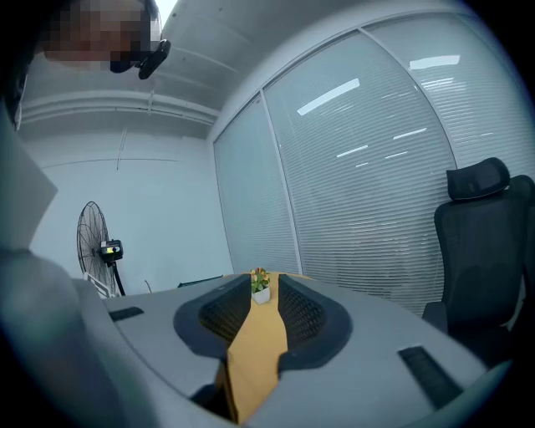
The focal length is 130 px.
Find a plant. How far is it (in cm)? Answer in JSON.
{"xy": [261, 280], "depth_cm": 45.8}
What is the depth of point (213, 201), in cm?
183.2
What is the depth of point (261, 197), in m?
1.176
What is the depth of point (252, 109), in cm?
115.0
